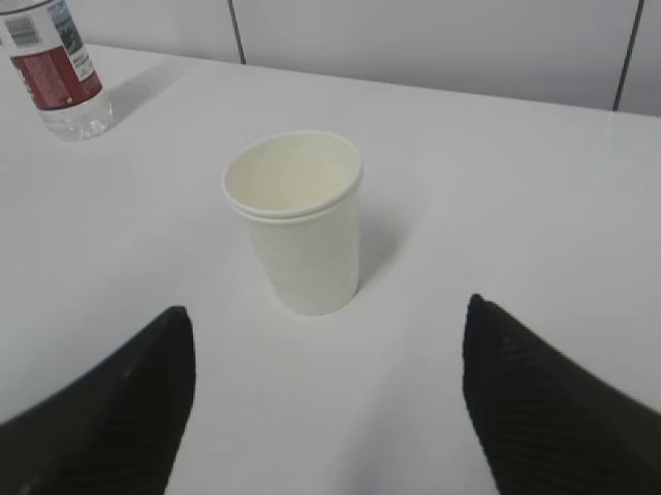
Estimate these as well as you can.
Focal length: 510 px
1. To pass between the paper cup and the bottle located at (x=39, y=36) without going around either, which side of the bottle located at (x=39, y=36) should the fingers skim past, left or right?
Right
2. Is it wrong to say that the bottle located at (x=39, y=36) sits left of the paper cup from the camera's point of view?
No
